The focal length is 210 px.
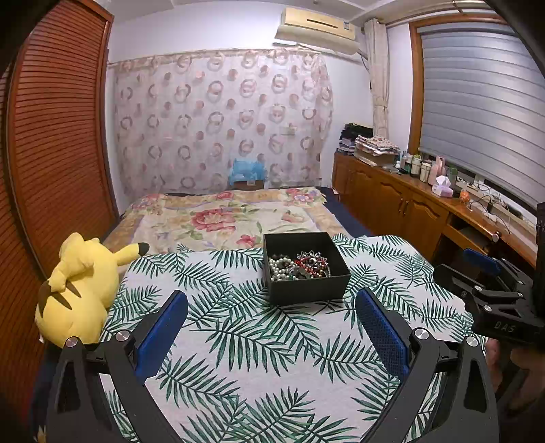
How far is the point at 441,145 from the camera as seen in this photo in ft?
4.116

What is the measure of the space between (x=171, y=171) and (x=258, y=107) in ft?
3.611

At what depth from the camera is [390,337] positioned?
7.0cm

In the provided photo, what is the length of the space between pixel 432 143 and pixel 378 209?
856mm

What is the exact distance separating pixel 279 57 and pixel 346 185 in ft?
5.069

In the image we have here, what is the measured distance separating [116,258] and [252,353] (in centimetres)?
62.1

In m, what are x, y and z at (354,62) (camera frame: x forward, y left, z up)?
(1.696, -0.950, 1.961)

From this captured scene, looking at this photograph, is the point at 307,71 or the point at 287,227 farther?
the point at 307,71

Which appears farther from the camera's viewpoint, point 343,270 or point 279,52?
point 279,52

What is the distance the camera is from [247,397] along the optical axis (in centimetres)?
19.3

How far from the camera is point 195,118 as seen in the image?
1739mm

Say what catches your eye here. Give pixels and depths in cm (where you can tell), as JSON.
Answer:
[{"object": "bed", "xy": [177, 218], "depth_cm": 117.5}, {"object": "yellow plush toy", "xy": [78, 290]}, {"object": "palm-leaf cloth", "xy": [259, 341], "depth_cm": 26.7}, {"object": "floral blanket", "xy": [232, 218], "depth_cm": 119.7}, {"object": "open black box", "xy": [308, 291], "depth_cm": 31.4}]

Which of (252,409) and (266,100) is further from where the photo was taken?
(266,100)

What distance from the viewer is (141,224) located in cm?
100.8

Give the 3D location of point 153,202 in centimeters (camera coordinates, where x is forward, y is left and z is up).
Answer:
(127.2, 82.3, 20.7)

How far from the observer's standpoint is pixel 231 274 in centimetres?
38.2

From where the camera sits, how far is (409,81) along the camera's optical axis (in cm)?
130.8

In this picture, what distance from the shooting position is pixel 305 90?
1.803 m
